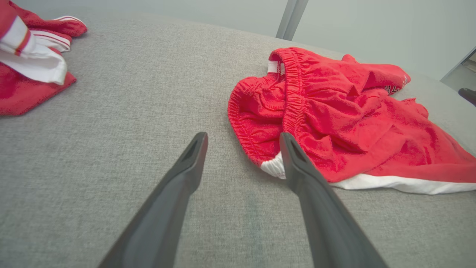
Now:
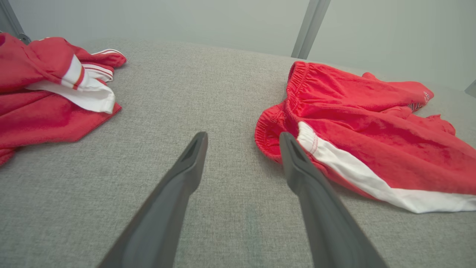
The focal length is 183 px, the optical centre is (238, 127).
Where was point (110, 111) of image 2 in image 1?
[60, 82]
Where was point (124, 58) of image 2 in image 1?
[84, 27]
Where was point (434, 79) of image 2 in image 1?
[412, 68]
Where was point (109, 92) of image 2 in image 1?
[59, 60]
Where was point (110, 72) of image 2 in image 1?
[67, 41]
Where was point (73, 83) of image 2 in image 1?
[14, 48]
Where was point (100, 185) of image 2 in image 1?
[46, 163]
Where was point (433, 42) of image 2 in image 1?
[414, 31]
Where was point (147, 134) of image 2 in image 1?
[103, 108]
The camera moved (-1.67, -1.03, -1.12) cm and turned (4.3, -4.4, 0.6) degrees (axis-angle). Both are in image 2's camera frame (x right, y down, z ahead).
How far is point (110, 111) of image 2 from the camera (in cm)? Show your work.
In image 1: (60, 82)
Lens distortion: too large to triangulate
Estimated depth ≈ 17.4 cm
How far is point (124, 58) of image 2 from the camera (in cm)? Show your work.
In image 1: (84, 27)
Lens distortion: too large to triangulate
Estimated depth ≈ 26.2 cm
